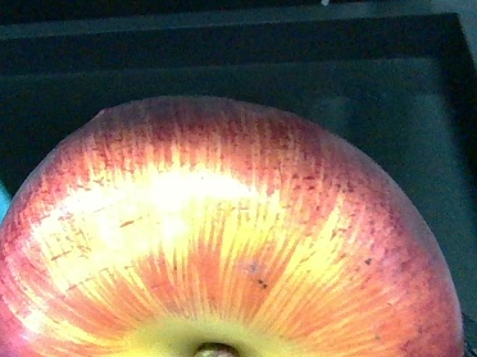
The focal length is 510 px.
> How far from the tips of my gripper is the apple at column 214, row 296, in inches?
Approx. 1.6 in.
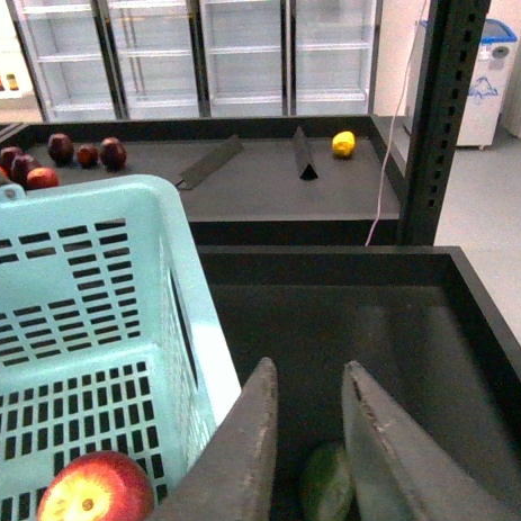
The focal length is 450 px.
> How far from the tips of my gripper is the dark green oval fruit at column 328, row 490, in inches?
Approx. 16.2 in.
